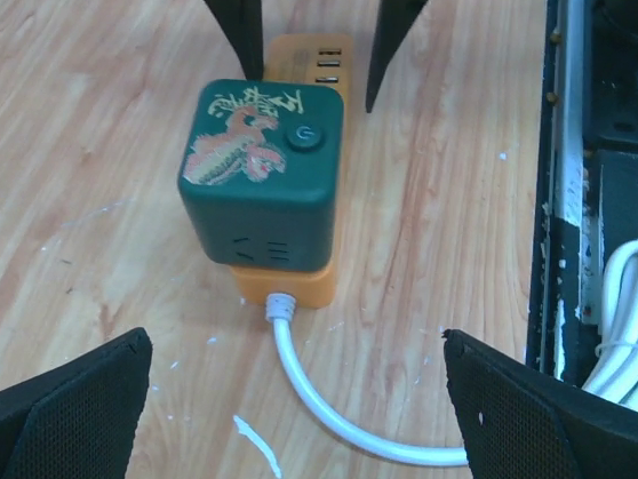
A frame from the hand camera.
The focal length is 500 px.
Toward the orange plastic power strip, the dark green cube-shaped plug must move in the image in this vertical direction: up.
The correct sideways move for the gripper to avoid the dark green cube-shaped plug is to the right.
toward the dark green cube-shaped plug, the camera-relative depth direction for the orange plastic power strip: closer
